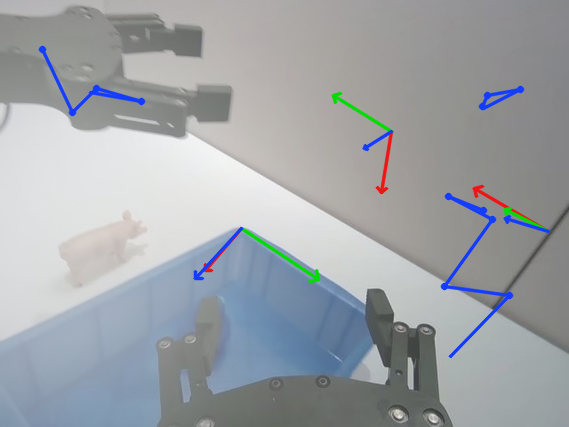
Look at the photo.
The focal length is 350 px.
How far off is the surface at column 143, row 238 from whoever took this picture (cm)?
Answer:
44.1
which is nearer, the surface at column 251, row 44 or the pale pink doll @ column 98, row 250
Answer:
pale pink doll @ column 98, row 250
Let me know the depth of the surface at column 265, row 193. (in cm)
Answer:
59.9
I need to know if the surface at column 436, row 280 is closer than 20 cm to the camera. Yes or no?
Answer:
No.
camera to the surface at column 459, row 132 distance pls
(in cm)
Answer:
43.1
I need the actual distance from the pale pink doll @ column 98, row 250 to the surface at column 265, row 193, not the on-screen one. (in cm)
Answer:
29.9
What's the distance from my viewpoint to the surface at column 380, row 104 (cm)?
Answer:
48.4
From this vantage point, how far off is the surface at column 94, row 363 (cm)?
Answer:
28.3
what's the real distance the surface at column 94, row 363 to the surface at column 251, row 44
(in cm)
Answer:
52.1
